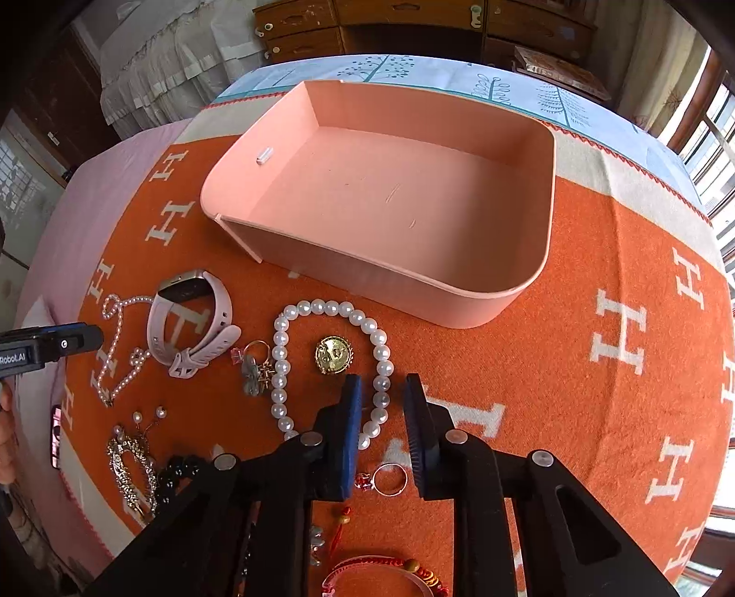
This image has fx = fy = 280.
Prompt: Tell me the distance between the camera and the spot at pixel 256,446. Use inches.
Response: 4.9 inches

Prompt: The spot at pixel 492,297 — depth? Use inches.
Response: 3.5 inches

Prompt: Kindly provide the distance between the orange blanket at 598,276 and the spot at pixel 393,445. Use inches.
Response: 6.0 inches

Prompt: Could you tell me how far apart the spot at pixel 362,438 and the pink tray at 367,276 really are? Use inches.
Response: 2.9 inches

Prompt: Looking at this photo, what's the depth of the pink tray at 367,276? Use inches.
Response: 4.4 inches

